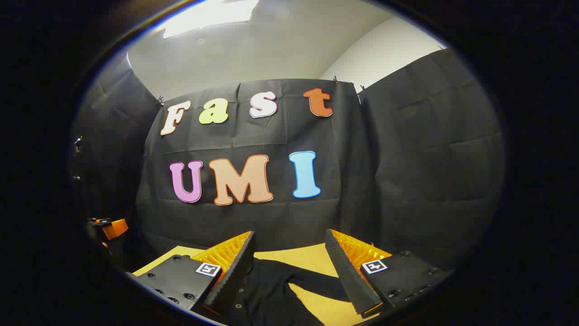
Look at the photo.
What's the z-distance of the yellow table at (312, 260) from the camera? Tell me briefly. 595 mm or so.
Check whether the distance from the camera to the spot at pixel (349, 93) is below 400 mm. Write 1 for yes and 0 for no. 0
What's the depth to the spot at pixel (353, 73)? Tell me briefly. Roughly 1081 mm.
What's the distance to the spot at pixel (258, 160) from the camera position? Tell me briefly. Somewhere near 891 mm.
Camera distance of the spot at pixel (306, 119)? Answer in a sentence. It's 957 mm away.
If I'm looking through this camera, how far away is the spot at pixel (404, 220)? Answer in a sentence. The depth is 696 mm.
